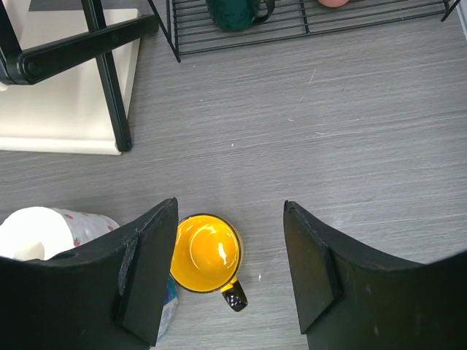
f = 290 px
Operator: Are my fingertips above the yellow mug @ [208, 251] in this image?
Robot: yes
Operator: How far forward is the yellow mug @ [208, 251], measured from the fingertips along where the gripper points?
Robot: 8.8cm
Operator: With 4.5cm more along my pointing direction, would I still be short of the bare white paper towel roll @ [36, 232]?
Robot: yes
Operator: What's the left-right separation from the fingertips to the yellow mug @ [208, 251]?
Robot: 3.4cm left
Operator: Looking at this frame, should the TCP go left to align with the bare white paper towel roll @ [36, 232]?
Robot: yes
